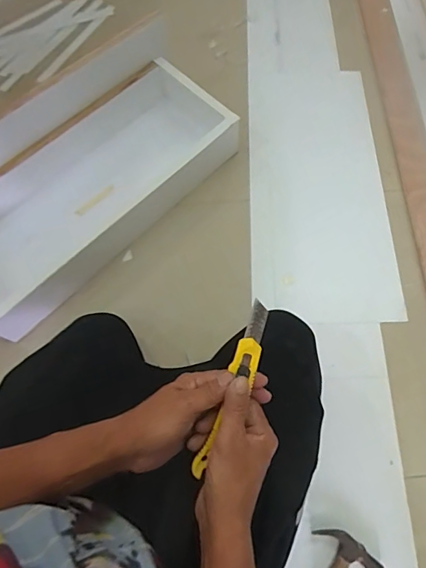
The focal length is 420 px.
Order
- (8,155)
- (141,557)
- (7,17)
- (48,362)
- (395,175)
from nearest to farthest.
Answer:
1. (141,557)
2. (48,362)
3. (8,155)
4. (395,175)
5. (7,17)

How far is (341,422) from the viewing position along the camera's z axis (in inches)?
30.08

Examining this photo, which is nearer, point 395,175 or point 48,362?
point 48,362

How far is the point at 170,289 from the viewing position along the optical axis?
0.939 m

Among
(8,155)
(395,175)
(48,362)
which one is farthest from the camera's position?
(395,175)

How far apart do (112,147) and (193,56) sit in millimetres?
419

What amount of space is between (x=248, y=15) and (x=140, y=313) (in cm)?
94.7

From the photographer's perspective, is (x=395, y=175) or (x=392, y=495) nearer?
(x=392, y=495)

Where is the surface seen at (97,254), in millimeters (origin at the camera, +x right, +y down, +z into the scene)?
(-225, -67, 881)

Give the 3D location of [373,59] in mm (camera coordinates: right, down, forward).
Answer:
(472, -662, 1127)

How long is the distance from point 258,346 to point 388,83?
3.264 feet

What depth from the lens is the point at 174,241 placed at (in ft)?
3.163

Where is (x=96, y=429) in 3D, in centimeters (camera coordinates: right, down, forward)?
(-10.5, 13.3, 42.5)

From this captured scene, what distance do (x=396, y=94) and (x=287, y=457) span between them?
1.002 m

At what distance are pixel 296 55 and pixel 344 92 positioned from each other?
0.209 metres

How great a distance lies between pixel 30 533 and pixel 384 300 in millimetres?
702

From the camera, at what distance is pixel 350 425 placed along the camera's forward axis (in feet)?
2.497

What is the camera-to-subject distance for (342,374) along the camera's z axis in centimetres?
80.3

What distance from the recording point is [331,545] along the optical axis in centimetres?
69.3

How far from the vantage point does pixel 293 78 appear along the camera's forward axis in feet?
3.709

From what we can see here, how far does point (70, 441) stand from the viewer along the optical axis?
0.418 m

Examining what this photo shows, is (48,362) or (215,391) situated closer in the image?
(215,391)

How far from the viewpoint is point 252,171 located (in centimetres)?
99.9
